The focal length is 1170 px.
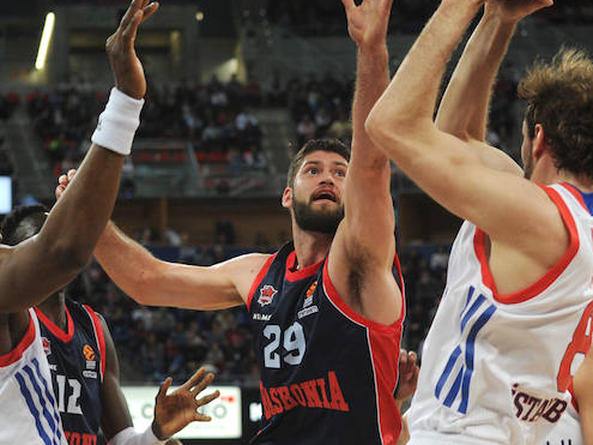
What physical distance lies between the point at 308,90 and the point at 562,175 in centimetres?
2558

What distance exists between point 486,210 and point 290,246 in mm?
2164

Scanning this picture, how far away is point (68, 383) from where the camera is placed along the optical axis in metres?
5.15

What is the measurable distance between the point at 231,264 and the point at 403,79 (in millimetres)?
2312

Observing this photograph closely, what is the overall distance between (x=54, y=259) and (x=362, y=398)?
70.2 inches

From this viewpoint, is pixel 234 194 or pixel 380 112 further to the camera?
pixel 234 194

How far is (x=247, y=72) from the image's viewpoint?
3028 centimetres

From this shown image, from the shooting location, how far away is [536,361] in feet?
12.1

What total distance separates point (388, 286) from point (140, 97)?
156 cm

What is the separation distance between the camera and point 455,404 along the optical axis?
3.71m

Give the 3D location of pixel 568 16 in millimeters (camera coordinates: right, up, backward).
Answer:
(6944, 5261, -29875)

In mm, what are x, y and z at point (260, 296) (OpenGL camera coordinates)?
(-163, -337, -5299)

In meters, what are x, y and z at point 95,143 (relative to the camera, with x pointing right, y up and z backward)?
(-0.63, 0.25, -3.68)

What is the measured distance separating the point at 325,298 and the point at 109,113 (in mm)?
1601

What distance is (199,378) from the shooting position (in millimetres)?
4997

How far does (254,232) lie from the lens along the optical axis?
90.4 ft

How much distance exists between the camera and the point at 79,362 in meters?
5.23

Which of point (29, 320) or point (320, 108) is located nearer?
point (29, 320)

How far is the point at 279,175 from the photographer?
26774 millimetres

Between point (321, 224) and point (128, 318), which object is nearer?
point (321, 224)

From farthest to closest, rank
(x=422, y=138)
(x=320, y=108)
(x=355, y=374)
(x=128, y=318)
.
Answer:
(x=320, y=108) > (x=128, y=318) > (x=355, y=374) > (x=422, y=138)

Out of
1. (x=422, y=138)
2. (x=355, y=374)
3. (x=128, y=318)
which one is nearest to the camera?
(x=422, y=138)

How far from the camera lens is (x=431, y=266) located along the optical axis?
78.7ft
